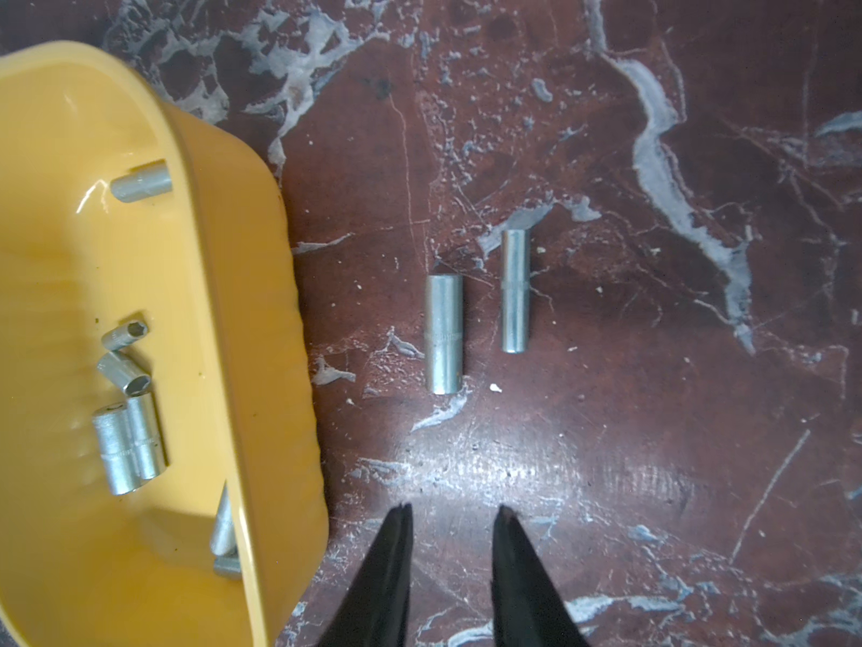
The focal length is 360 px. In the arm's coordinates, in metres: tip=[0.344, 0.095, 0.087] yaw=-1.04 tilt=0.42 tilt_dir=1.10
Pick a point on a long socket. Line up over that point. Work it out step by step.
Long socket: pixel (444, 288)
Where the gripper would land: (489, 416)
Gap right in the picture ~ -0.017 m
Gap up in the picture ~ 0.055 m
Picture right, in the arm's axes = (cos(yaw), sin(yaw)) = (cos(-1.04), sin(-1.04)) = (0.506, -0.862)
Picture up, in the arm's axes = (-sin(yaw), cos(yaw)) = (0.862, 0.506)
Move = gap right * picture right + gap up * picture up = -0.017 * (0.506, -0.862) + 0.055 * (0.862, 0.506) = (0.039, 0.042) m
Target = tip + move = (0.344, 0.095) + (0.039, 0.042) = (0.383, 0.137) m
Distance to move = sqrt(0.039**2 + 0.042**2) = 0.057 m
Lined up already (within 0.02 m)? 0.057 >= 0.02, so no
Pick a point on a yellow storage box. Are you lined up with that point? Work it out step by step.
Yellow storage box: pixel (56, 259)
Where the gripper would land: (489, 416)
Gap right in the picture ~ -0.239 m
Gap up in the picture ~ 0.066 m
Picture right, in the arm's axes = (cos(yaw), sin(yaw)) = (cos(-1.04), sin(-1.04)) = (0.506, -0.862)
Picture up, in the arm's axes = (-sin(yaw), cos(yaw)) = (0.862, 0.506)
Move = gap right * picture right + gap up * picture up = -0.239 * (0.506, -0.862) + 0.066 * (0.862, 0.506) = (-0.064, 0.239) m
Target = tip + move = (0.344, 0.095) + (-0.064, 0.239) = (0.280, 0.334) m
Distance to move = sqrt((-0.064)**2 + 0.239**2) = 0.247 m
Lined up (within 0.02 m)? 0.247 >= 0.02, so no
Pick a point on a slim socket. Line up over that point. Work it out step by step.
Slim socket: pixel (110, 421)
Where the gripper would land: (489, 416)
Gap right in the picture ~ -0.214 m
Gap up in the picture ~ -0.018 m
Picture right, in the arm's axes = (cos(yaw), sin(yaw)) = (cos(-1.04), sin(-1.04)) = (0.506, -0.862)
Picture up, in the arm's axes = (-sin(yaw), cos(yaw)) = (0.862, 0.506)
Move = gap right * picture right + gap up * picture up = -0.214 * (0.506, -0.862) + (-0.018) * (0.862, 0.506) = (-0.124, 0.175) m
Target = tip + move = (0.344, 0.095) + (-0.124, 0.175) = (0.220, 0.270) m
Distance to move = sqrt((-0.124)**2 + 0.175**2) = 0.214 m
Lined up already (within 0.02 m)? 0.214 >= 0.02, so no
